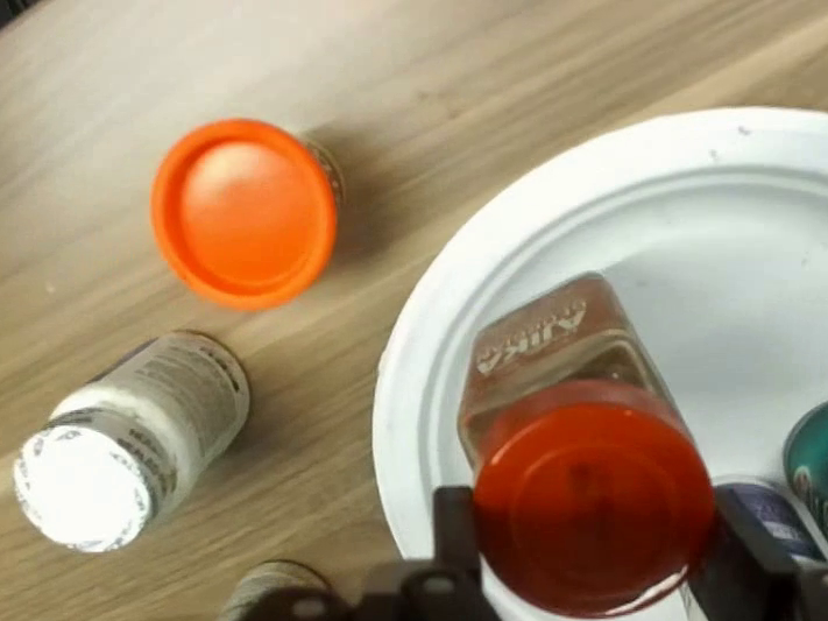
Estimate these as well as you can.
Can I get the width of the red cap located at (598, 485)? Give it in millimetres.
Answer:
42 mm
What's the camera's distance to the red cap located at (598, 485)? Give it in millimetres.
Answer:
150 mm
